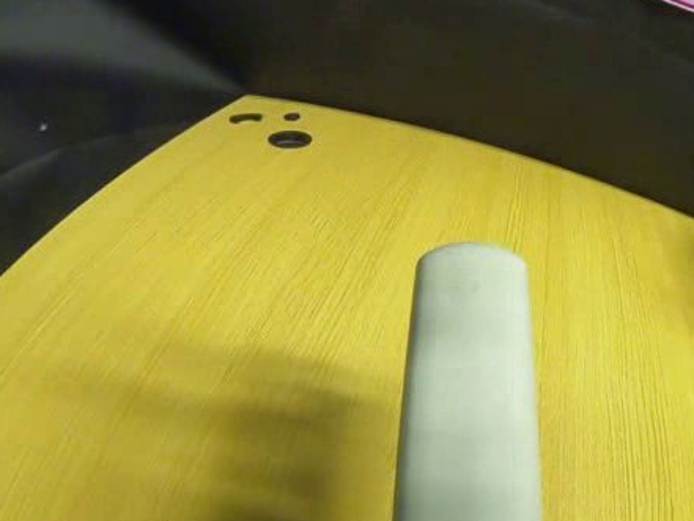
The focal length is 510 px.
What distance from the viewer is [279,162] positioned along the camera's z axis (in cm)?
60.0

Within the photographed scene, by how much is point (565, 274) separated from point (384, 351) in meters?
0.22

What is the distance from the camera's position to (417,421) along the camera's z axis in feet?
0.38

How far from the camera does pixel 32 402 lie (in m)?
0.31

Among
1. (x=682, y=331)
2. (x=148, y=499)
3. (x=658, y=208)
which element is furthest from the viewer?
(x=658, y=208)

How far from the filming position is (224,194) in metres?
0.54

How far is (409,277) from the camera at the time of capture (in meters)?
0.44

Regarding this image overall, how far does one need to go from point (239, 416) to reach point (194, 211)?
0.894 ft

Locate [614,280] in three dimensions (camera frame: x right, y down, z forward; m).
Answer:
(0.275, 0.015, 0.470)

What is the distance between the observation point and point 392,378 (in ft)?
1.13

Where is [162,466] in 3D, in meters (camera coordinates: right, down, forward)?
(-0.122, 0.136, 0.277)

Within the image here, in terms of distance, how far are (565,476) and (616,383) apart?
116 millimetres

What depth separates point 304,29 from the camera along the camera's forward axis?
63.6cm

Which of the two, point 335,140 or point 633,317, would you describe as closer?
point 633,317

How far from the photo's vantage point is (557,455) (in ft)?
0.97

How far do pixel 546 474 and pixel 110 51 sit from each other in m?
0.85

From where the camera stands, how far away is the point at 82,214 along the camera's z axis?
499mm

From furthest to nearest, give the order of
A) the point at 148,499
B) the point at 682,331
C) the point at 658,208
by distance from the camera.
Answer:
the point at 658,208 → the point at 682,331 → the point at 148,499

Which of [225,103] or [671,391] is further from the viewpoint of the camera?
[225,103]

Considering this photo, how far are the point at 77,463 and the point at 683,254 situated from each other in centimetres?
67.7

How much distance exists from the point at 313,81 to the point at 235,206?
308mm

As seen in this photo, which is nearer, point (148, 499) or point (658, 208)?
point (148, 499)

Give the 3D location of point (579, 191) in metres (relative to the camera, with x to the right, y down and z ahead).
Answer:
(0.306, -0.118, 0.627)
